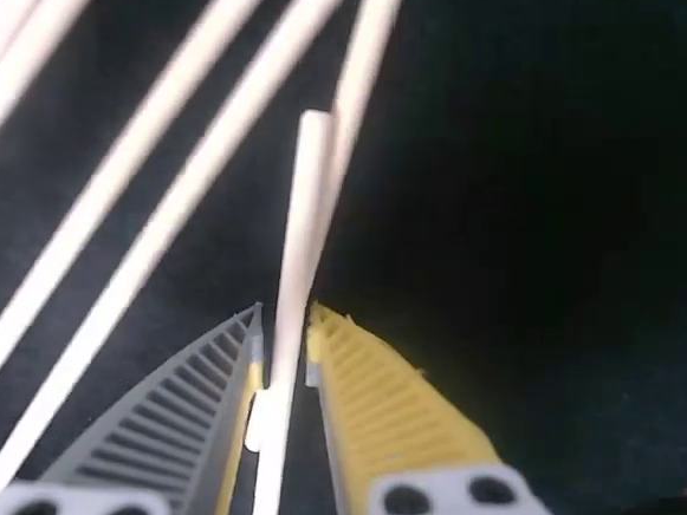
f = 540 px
I need to know: is point [107, 354] over 9 centimeters from the camera? yes
I need to know: is point [168, 65] over 14 centimeters from the camera? no
I need to know: is point [62, 298] over 6.1 centimeters from the camera? yes
I need to know: is point [606, 110] over 25 centimeters from the camera? no
I need to know: is point [666, 56] over 5.4 centimeters from the camera? yes
I need to know: is point [576, 203] over 20 centimeters from the camera? no
How far does the camera sit from point [592, 51]? 10.3 centimeters or so.
